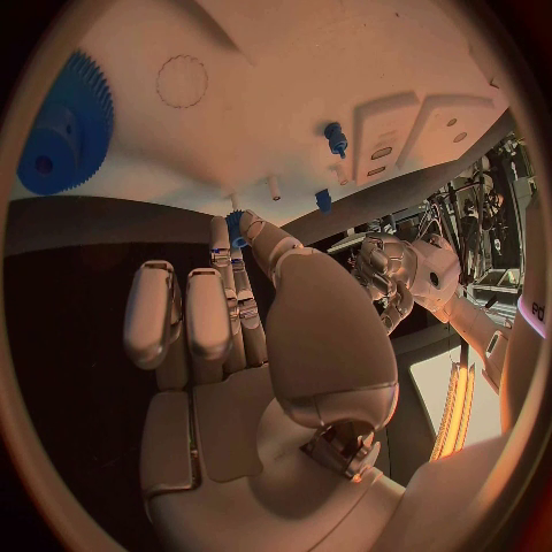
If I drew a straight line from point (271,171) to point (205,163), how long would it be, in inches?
2.4 in

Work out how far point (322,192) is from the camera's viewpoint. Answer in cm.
18.5 cm

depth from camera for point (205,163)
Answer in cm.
9.2 cm

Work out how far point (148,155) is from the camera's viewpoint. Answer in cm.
6.3 cm

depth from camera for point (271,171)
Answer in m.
0.128 m

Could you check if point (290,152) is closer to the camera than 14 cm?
yes

